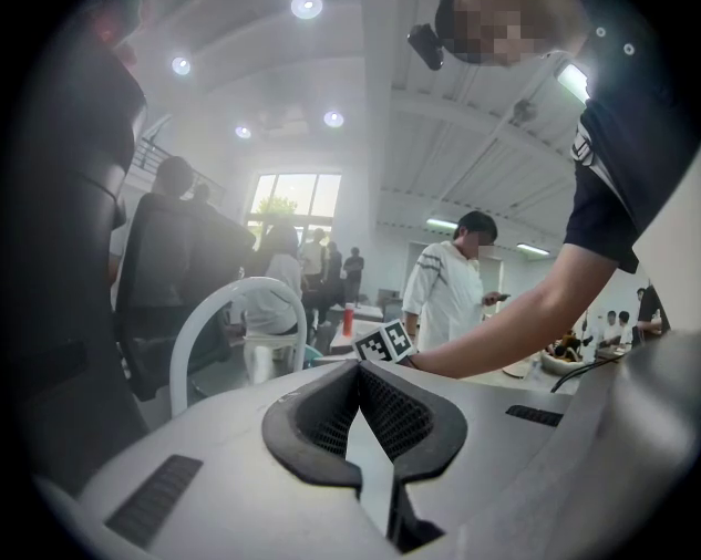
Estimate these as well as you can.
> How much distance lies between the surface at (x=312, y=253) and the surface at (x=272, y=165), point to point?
approximately 15 feet
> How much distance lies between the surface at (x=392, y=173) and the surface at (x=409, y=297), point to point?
approximately 8 feet
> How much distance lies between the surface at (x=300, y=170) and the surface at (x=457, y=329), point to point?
approximately 21 feet
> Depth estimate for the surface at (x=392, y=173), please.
approximately 8 feet
